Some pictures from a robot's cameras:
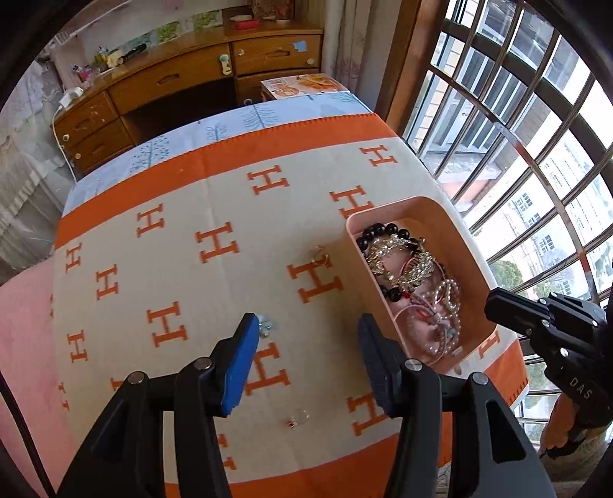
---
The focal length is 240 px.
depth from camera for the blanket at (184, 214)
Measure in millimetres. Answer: roughly 273 millimeters
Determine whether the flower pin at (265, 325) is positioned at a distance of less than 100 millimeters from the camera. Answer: no
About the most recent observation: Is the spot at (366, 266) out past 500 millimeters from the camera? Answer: no
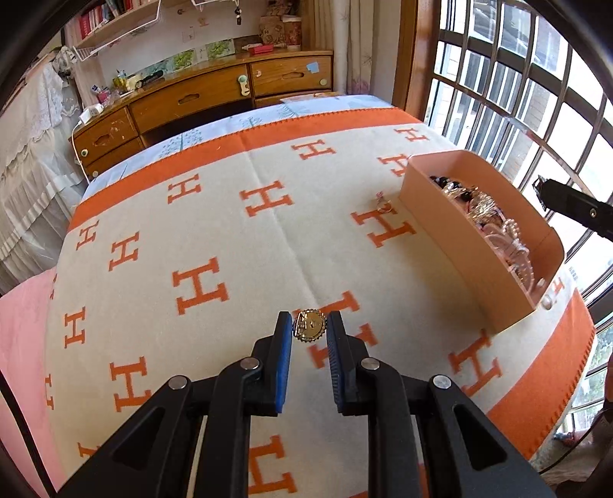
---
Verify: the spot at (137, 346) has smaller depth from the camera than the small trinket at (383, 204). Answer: yes
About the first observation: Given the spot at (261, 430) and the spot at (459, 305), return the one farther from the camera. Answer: the spot at (459, 305)
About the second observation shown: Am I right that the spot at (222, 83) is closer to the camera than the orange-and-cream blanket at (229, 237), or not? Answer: no
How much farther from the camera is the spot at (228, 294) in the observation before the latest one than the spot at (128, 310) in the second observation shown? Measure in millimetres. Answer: 68 millimeters
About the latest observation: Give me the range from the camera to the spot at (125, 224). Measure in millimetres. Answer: roughly 230 millimeters
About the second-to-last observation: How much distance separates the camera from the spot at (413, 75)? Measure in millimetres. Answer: roughly 546 millimeters
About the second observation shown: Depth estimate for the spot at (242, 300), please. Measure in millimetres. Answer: roughly 172 millimeters
